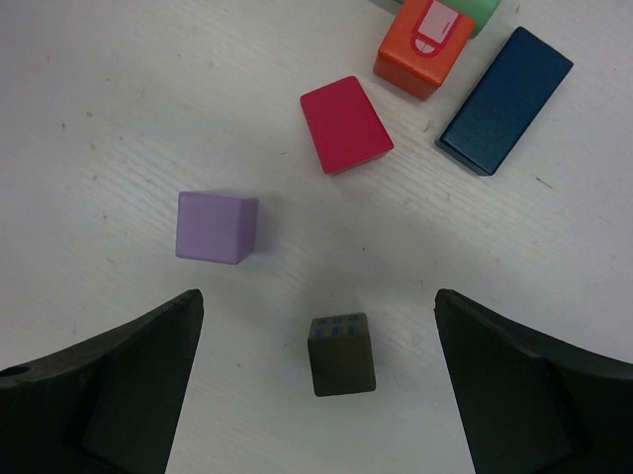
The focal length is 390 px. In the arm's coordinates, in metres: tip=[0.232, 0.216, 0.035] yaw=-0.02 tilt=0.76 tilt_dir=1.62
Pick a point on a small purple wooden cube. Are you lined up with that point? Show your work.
Small purple wooden cube: pixel (216, 224)
Spot straight below the gripper: (328, 266)
Error right in the picture: about -0.047 m
Error up in the picture: about 0.023 m
Picture right, in the arm's axes = (cos(yaw), sin(yaw)) = (cos(-0.02), sin(-0.02)) = (1.000, -0.020)
Picture up, in the arm's axes = (-sin(yaw), cos(yaw)) = (0.020, 1.000)
Move = error right * picture right + error up * picture up = -0.047 * (1.000, -0.020) + 0.023 * (0.020, 1.000) = (-0.047, 0.024) m
Target = tip + move = (0.232, 0.216) + (-0.047, 0.024) = (0.185, 0.240) m
Distance to move = sqrt((-0.047)^2 + 0.024^2) = 0.053 m
Lined up (within 0.02 m)? 0.053 >= 0.02, so no
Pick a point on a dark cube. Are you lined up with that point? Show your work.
Dark cube: pixel (339, 343)
Spot straight below the gripper: (328, 266)
Error right in the picture: about 0.007 m
Error up in the picture: about -0.030 m
Picture right, in the arm's axes = (cos(yaw), sin(yaw)) = (cos(-0.02), sin(-0.02)) = (1.000, -0.020)
Picture up, in the arm's axes = (-sin(yaw), cos(yaw)) = (0.020, 1.000)
Move = error right * picture right + error up * picture up = 0.007 * (1.000, -0.020) + (-0.030) * (0.020, 1.000) = (0.006, -0.030) m
Target = tip + move = (0.232, 0.216) + (0.006, -0.030) = (0.238, 0.186) m
Distance to move = sqrt(0.006^2 + (-0.030)^2) = 0.031 m
Lined up (within 0.02 m)? 0.031 >= 0.02, so no
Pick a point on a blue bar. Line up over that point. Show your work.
Blue bar: pixel (528, 69)
Spot straight below the gripper: (328, 266)
Error right in the picture: about 0.088 m
Error up in the picture: about 0.090 m
Picture right, in the arm's axes = (cos(yaw), sin(yaw)) = (cos(-0.02), sin(-0.02)) = (1.000, -0.020)
Picture up, in the arm's axes = (-sin(yaw), cos(yaw)) = (0.020, 1.000)
Move = error right * picture right + error up * picture up = 0.088 * (1.000, -0.020) + 0.090 * (0.020, 1.000) = (0.090, 0.088) m
Target = tip + move = (0.232, 0.216) + (0.090, 0.088) = (0.322, 0.304) m
Distance to move = sqrt(0.090^2 + 0.088^2) = 0.126 m
Already lined up (within 0.02 m)? 0.126 >= 0.02, so no
